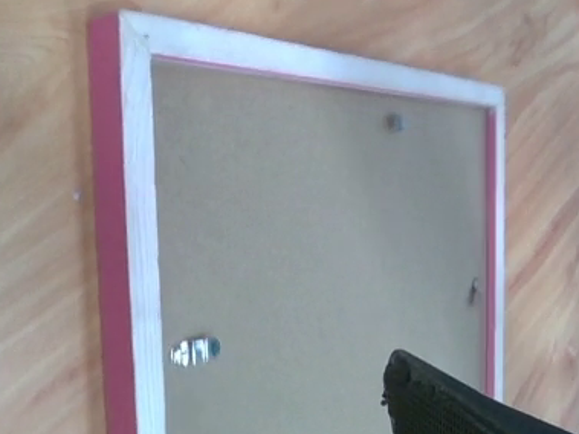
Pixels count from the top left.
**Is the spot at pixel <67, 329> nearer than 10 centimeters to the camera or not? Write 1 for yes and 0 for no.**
0

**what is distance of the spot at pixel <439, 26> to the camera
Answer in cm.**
46.3

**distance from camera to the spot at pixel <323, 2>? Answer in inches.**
14.3

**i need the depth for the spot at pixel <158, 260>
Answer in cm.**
27.0

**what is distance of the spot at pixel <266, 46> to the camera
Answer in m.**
0.314

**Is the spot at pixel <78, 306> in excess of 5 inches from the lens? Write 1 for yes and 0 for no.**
1

